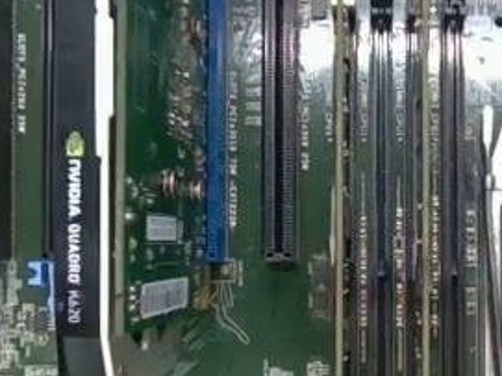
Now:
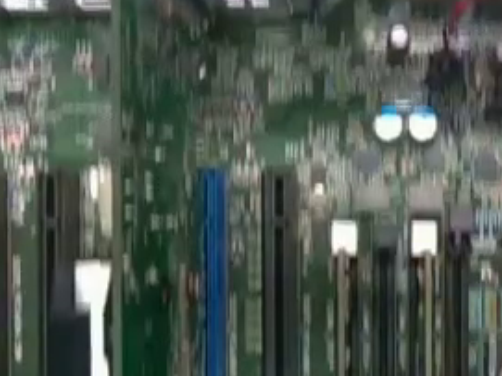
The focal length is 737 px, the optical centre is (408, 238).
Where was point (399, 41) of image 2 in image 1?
out of view
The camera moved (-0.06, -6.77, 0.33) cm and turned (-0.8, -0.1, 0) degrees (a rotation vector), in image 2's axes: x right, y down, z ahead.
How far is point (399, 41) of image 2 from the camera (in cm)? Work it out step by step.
In image 1: out of view, so can't triangulate
Depth by eye ≈ 19.7 cm
